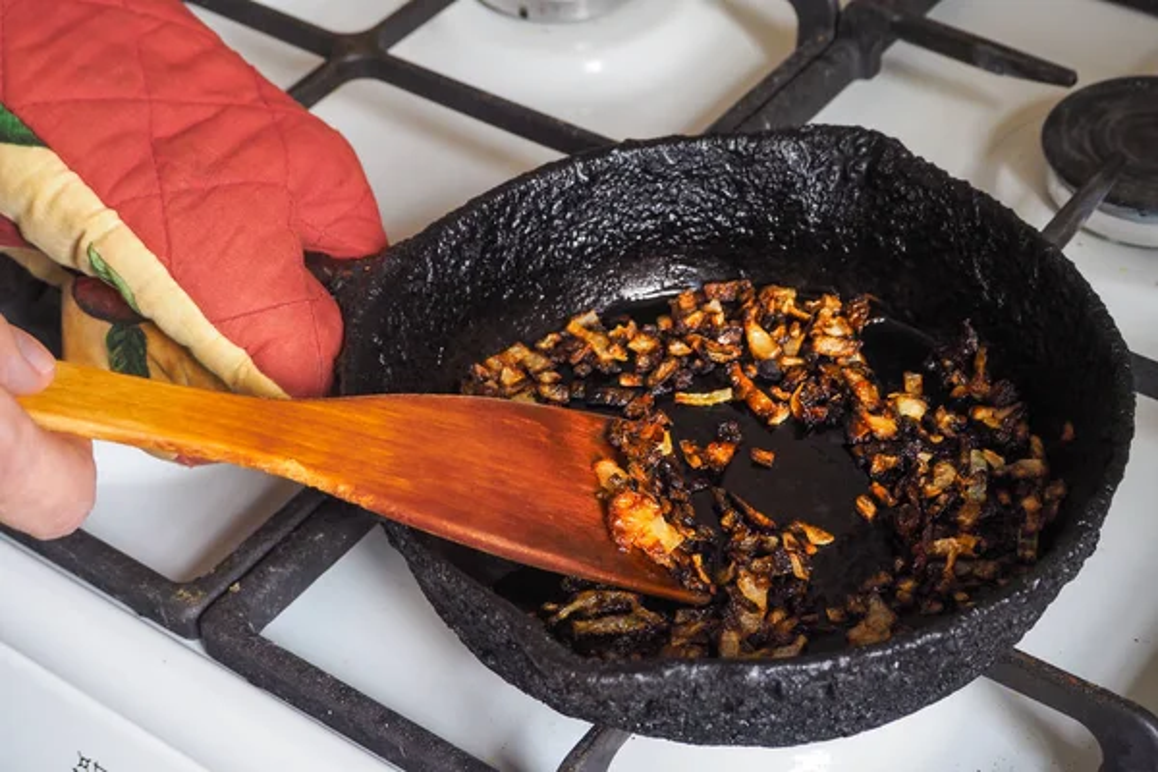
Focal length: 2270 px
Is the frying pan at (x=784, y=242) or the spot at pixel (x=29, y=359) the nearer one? The spot at pixel (x=29, y=359)
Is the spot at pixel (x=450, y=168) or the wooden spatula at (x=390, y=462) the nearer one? The wooden spatula at (x=390, y=462)
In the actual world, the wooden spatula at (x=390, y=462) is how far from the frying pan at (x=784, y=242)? 17 centimeters
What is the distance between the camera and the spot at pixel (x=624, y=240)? 69 centimeters
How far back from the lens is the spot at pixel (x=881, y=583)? 59 centimeters
